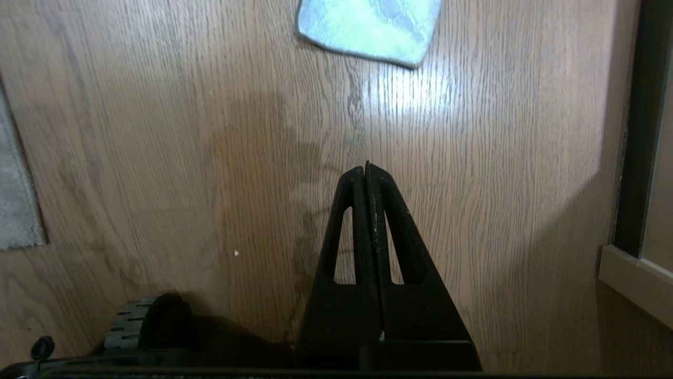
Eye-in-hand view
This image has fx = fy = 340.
Query: Kindly provide the distance between the surface at column 496, row 98 and the surface at column 38, row 193. Give it in centimeters. Just the number.
Result: 72.1
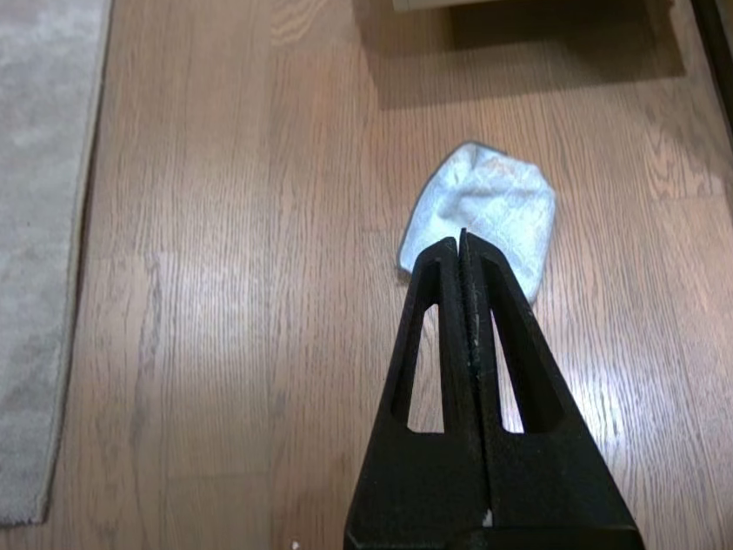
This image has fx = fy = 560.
Query: Kindly provide the distance between the surface at column 611, row 218 and the cloth at column 486, row 202. Give it in centimeters. Just the number.
Result: 17.3
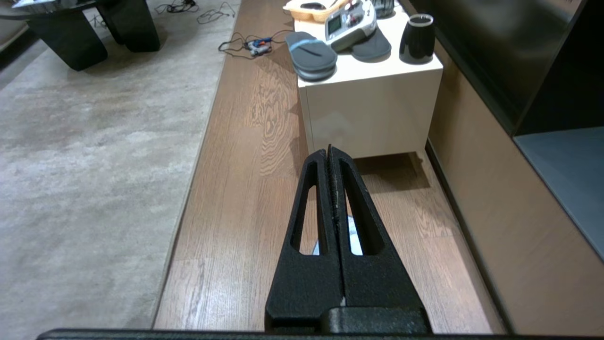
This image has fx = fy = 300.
Query: Kindly provide the distance between the surface at column 290, row 86 and the surface at column 202, row 183. Give it in centimeters. Just the number.
Result: 70.2
